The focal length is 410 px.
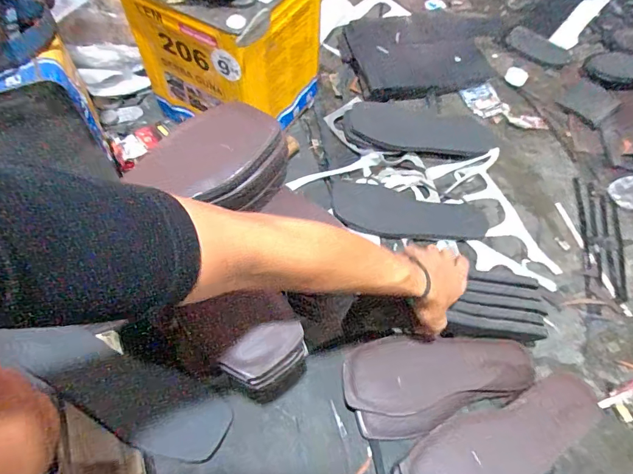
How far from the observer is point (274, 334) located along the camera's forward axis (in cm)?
41.7

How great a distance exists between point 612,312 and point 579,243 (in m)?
0.12

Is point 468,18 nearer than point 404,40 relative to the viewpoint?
No

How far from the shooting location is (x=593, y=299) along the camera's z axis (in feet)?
2.14

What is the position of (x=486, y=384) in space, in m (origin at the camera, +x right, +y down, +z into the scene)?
(0.225, 0.195, 0.548)

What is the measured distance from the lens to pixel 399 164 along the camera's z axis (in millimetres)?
772

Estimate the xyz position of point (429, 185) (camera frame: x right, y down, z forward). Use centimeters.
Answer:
(20.4, -9.4, 75.0)

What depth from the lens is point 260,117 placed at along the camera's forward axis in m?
0.44

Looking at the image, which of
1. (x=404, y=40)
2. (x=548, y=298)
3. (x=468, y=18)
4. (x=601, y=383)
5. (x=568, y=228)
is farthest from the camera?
(x=468, y=18)

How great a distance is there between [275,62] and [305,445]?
0.55 metres

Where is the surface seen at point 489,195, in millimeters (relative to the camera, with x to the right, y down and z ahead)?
(311, -75, 747)

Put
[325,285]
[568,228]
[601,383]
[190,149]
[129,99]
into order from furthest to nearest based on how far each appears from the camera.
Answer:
[129,99], [568,228], [601,383], [190,149], [325,285]

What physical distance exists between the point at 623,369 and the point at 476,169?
38.6cm

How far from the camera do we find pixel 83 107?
580mm

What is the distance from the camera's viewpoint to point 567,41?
94.7cm

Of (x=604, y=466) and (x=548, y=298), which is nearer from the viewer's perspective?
(x=604, y=466)

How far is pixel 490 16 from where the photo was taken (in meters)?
1.03

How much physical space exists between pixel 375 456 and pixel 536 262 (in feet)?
1.34

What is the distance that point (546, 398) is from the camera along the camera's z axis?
0.51 meters

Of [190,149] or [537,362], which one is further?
[537,362]

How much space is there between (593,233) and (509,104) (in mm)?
315

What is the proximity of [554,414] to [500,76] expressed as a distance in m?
0.70

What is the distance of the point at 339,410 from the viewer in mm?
548
